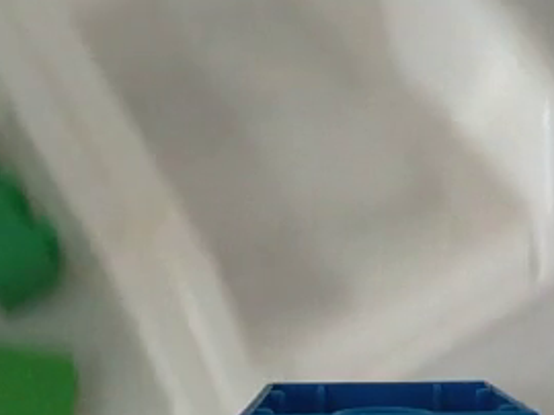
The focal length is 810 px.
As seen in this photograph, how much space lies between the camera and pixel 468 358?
0.868 ft

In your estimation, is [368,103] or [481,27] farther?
[368,103]

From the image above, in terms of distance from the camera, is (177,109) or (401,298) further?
(177,109)

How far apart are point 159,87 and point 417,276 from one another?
0.111m

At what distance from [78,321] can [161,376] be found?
0.227 feet

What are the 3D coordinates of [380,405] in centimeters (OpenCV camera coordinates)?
(1.3, 2.6, 10.2)

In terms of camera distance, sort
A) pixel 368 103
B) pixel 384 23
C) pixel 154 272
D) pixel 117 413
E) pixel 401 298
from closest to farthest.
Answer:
1. pixel 154 272
2. pixel 401 298
3. pixel 117 413
4. pixel 384 23
5. pixel 368 103

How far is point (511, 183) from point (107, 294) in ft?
0.432

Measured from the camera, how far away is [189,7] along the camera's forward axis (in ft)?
1.008

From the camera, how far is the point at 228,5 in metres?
0.310

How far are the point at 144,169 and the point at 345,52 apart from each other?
5.37 inches

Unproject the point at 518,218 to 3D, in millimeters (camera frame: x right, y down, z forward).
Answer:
(77, 3, 249)

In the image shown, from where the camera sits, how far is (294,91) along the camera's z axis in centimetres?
29.8

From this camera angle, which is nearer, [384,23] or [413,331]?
[413,331]

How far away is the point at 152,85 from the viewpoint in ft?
0.958

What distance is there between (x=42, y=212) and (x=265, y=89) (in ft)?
0.289

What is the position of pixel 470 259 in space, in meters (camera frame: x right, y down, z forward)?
(0.057, 0.015, 0.233)

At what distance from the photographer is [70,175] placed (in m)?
0.193

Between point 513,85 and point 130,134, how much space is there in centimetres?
10.6

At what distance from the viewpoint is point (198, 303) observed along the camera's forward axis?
189 mm

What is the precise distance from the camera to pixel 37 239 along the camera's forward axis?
0.776ft

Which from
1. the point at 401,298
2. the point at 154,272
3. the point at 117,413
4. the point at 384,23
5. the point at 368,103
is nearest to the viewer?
the point at 154,272

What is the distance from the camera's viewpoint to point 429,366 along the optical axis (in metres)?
0.263
